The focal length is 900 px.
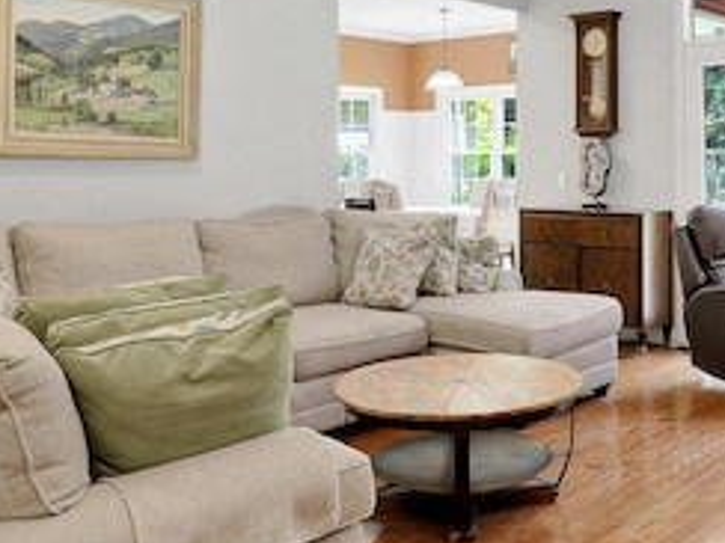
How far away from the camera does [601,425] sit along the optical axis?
166 inches

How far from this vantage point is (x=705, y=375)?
4968 mm

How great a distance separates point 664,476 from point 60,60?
124 inches

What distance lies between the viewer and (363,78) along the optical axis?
10.1 m

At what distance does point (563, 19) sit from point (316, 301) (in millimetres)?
2861

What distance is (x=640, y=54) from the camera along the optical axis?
5.74 m

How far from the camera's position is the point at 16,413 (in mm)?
1880

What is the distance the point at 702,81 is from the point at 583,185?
3.71ft

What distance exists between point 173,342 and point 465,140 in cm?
835

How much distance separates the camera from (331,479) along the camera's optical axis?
225 centimetres

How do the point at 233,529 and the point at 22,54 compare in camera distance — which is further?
the point at 22,54

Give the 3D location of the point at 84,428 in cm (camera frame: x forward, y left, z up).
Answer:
(207, 54, -31)

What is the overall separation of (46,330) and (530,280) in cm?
444

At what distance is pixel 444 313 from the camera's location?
14.8 feet

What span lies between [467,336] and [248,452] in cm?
230

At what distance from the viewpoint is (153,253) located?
14.3 feet

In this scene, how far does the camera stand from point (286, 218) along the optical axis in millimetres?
4988

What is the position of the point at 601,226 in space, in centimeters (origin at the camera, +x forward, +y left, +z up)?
(572, -156, 28)

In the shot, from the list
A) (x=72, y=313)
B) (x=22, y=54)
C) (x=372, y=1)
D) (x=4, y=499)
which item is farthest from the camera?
(x=372, y=1)

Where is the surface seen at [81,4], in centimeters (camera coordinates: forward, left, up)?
(432, 123, 122)

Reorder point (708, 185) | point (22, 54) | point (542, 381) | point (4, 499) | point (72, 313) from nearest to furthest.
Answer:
point (4, 499) → point (72, 313) → point (542, 381) → point (22, 54) → point (708, 185)

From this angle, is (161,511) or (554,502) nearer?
(161,511)

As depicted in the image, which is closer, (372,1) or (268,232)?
(268,232)
